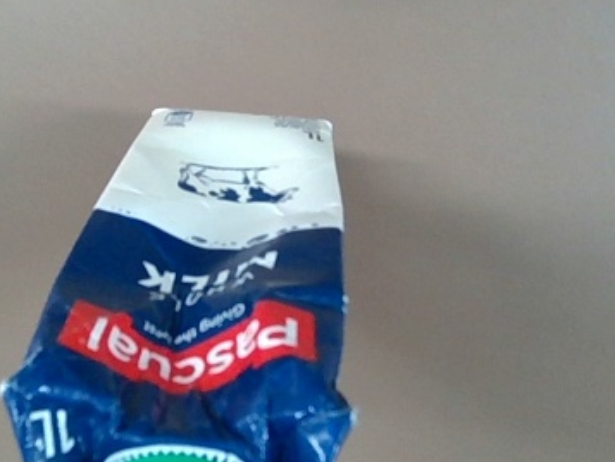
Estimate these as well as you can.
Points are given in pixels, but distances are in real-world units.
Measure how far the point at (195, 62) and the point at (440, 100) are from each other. 5.5 inches
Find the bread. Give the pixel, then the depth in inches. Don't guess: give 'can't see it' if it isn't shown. can't see it
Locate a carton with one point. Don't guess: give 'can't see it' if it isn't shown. (197, 319)
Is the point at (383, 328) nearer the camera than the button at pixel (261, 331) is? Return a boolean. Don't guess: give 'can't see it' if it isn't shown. can't see it
